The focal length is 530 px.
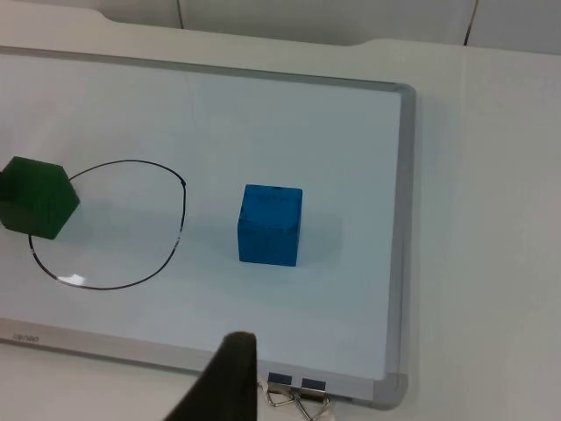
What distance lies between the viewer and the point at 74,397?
1.313ft

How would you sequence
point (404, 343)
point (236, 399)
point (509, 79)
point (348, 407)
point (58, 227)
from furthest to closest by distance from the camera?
1. point (509, 79)
2. point (58, 227)
3. point (404, 343)
4. point (348, 407)
5. point (236, 399)

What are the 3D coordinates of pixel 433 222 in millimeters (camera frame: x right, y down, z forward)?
(146, -3, 508)

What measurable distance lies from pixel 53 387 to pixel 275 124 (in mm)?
346

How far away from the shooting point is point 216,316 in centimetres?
43.9

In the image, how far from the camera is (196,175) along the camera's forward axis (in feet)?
1.79

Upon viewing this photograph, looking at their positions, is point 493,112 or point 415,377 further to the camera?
point 493,112

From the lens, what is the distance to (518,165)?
22.00 inches

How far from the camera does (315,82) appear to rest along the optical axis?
650mm

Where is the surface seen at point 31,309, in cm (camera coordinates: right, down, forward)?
(-20.5, 6.9, 44.6)

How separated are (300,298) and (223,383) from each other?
1.180 feet

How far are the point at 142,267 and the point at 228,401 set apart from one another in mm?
401

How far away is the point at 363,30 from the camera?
0.74m

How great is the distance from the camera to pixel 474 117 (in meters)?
0.61

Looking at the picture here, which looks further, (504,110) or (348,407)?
(504,110)

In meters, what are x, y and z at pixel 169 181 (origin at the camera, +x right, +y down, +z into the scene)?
(-0.111, -0.045, 0.541)

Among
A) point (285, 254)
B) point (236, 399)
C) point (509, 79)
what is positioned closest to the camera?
point (236, 399)

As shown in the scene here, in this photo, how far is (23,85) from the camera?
2.139 ft

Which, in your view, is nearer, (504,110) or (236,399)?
(236,399)

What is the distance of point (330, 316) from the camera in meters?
0.44

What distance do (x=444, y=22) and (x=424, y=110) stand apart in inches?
6.51

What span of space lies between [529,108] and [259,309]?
1.338 ft

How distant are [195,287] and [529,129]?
0.41m
